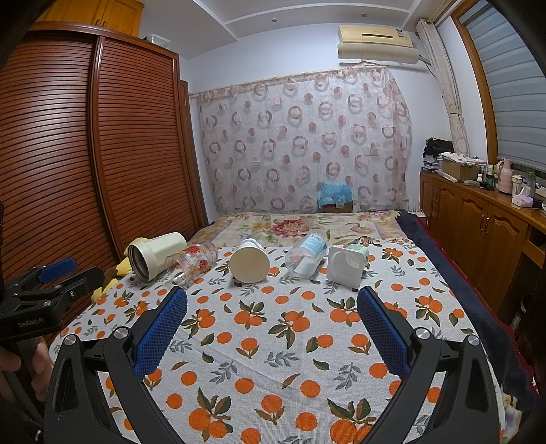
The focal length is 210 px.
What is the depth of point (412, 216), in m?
1.235
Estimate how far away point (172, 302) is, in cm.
9.5
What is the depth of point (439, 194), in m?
1.439
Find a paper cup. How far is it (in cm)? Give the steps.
Location: (249, 262)
Edges: (235, 251), (267, 275)
Apparent span = sqrt((267 - 235)^2 + (275 - 251)^2) = 40 px
True span: about 7.1 cm
Distance from the camera = focal length * true span / apparent span = 210 * 7.1 / 40 = 37.3 cm
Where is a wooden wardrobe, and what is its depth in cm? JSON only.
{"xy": [99, 170], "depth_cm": 69.1}
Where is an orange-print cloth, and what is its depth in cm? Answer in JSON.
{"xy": [273, 359], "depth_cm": 21.2}
